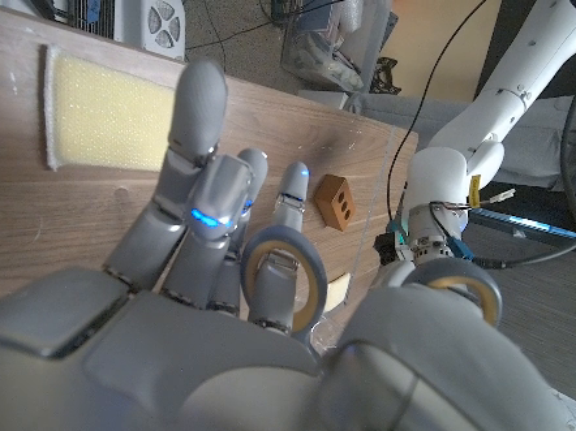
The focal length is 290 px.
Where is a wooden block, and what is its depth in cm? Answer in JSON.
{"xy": [334, 201], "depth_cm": 52.5}
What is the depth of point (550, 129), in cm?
110.4
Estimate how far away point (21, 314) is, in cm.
6.0
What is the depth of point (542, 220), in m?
1.541
